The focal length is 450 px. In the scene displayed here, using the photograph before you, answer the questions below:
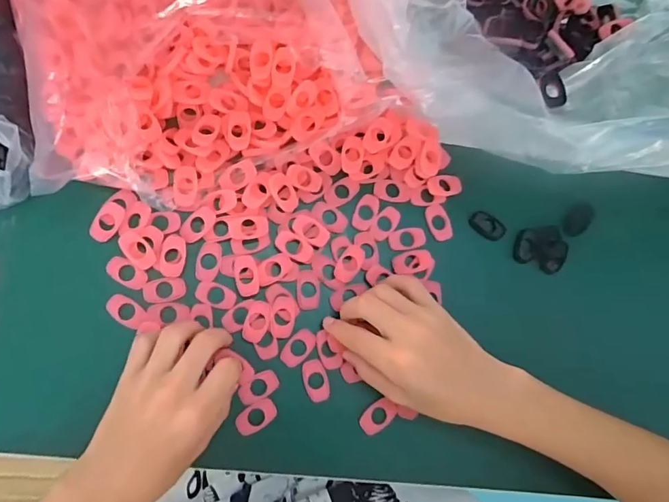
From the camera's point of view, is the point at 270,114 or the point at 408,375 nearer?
the point at 408,375

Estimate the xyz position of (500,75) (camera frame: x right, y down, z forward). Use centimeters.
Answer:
(13.0, -13.9, 36.9)

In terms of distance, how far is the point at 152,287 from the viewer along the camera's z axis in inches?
13.89

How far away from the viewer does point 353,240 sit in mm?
394

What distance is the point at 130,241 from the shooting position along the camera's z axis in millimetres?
351

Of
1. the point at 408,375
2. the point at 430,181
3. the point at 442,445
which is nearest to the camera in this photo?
the point at 408,375

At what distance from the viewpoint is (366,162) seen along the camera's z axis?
1.328 ft

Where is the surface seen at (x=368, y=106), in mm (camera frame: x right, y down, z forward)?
(28, -124, 393)

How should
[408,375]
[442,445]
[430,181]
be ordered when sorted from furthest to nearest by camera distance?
[430,181], [442,445], [408,375]

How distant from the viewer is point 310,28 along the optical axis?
37.8 cm

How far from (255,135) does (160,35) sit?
0.382 feet

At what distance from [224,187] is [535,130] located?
25.6 cm

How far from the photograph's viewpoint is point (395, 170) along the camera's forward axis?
40.7cm

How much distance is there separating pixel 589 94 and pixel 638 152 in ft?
0.225

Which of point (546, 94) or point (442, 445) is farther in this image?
point (546, 94)

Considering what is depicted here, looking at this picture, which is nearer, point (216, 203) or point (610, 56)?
point (216, 203)

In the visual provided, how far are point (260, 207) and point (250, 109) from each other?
8.4 cm

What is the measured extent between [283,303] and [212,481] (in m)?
0.236

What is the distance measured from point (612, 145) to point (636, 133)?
0.019 m

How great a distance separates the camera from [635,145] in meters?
0.416

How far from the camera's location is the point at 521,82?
38.0cm

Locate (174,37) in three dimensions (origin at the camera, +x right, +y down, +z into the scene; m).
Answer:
(-0.136, -0.180, 0.374)

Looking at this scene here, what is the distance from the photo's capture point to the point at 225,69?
0.387 meters
